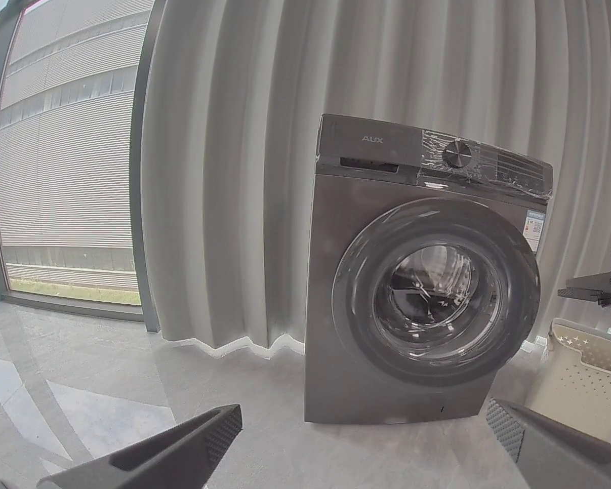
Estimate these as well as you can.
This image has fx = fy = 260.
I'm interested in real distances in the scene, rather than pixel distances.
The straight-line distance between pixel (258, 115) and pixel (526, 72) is 1096 mm.
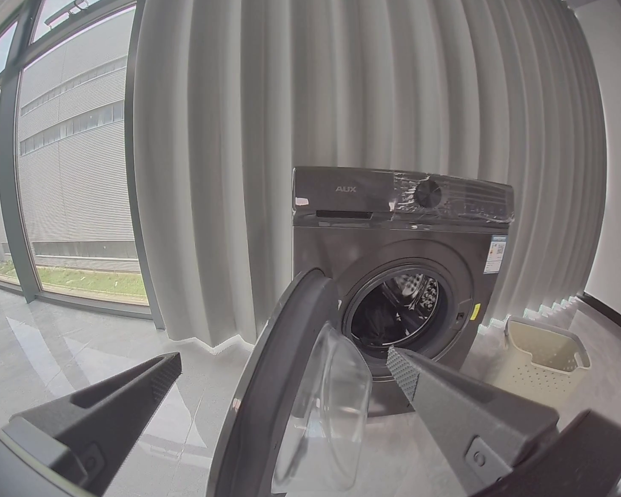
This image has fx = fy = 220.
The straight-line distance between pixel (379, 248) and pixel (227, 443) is 449 mm.
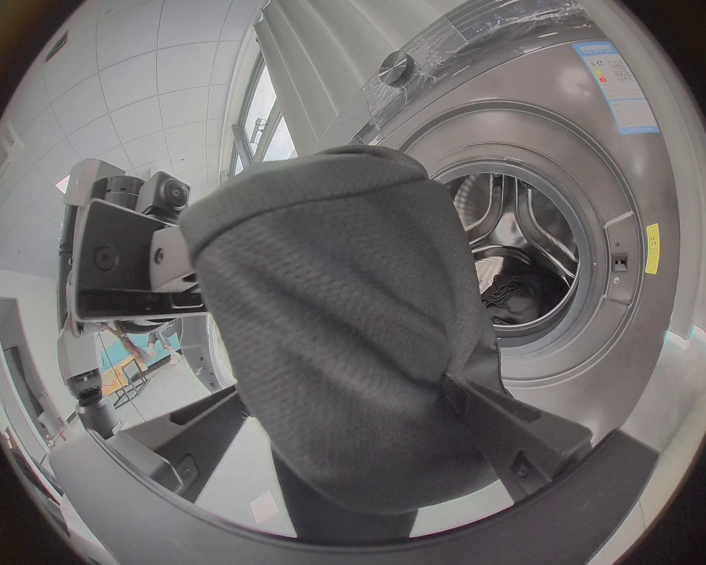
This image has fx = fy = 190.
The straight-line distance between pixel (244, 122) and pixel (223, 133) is 445 mm.
